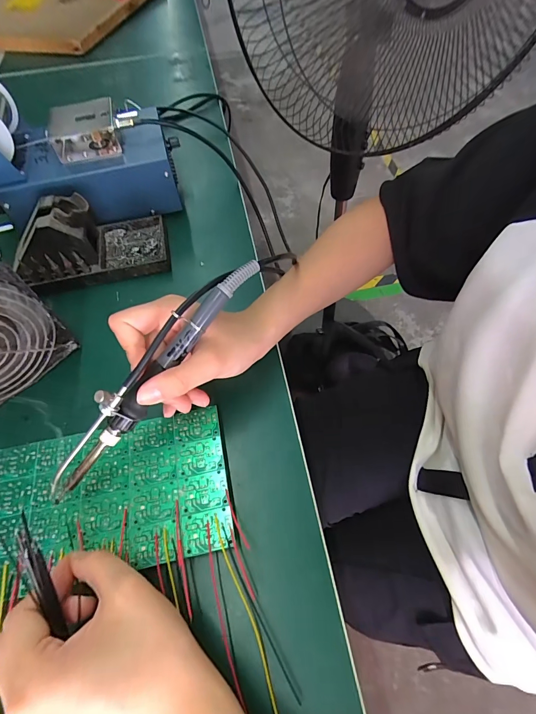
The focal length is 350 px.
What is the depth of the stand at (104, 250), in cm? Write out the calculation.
Edge pixels: (14, 257), (166, 231)
True size across the view ≈ 15.8 cm
Apparent size = √((166 - 14)² + (257 - 231)²) = 154 px
Distance from the camera = focal length × true size / apparent size = 350 × 15.8 / 154 = 35.9 cm
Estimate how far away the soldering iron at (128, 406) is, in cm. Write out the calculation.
Edge pixels: (260, 266), (53, 482)
True size across the view ≈ 19.5 cm
Apparent size = √((260 - 53)² + (482 - 266)²) = 299 px
Distance from the camera = focal length × true size / apparent size = 350 × 19.5 / 299 = 22.8 cm
